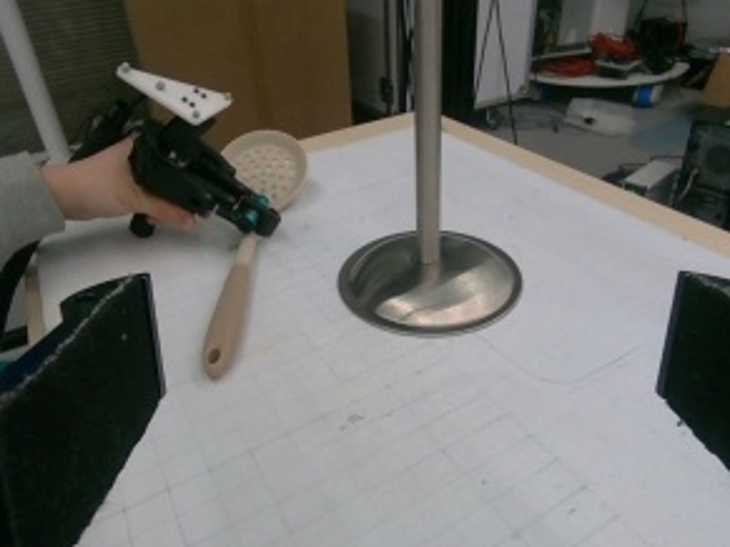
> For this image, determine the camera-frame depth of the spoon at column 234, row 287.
about 16.6in
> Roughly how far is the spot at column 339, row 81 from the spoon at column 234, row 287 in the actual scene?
about 70.3in
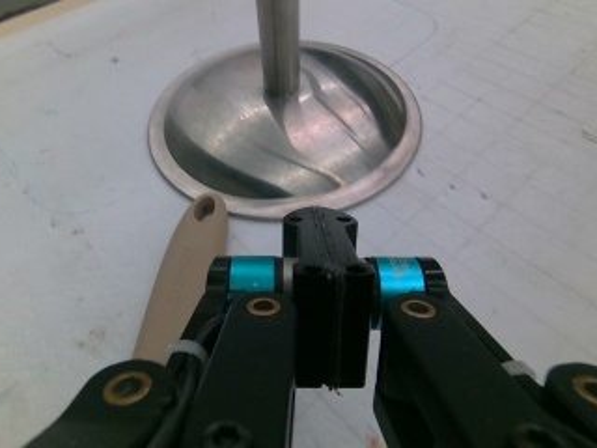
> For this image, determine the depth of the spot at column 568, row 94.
about 9.2in
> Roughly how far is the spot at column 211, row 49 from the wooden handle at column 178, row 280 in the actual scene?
about 7.3in
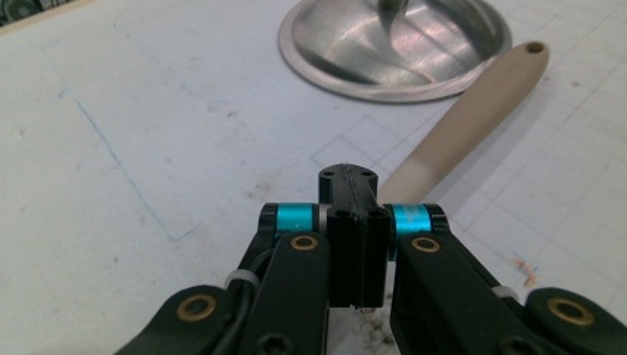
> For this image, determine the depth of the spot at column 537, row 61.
about 6.3in
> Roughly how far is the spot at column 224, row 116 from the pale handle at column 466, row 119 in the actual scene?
about 4.8in
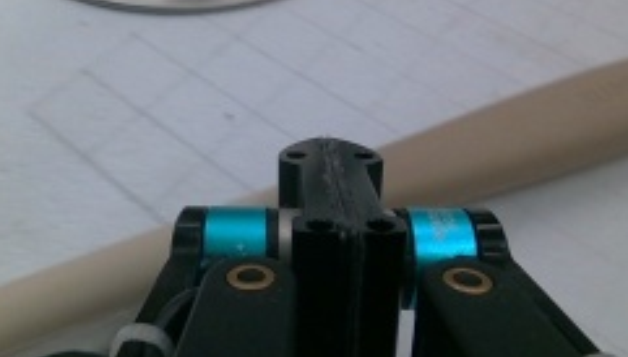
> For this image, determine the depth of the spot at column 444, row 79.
about 6.6in
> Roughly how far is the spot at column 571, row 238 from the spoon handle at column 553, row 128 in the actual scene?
about 1.0in
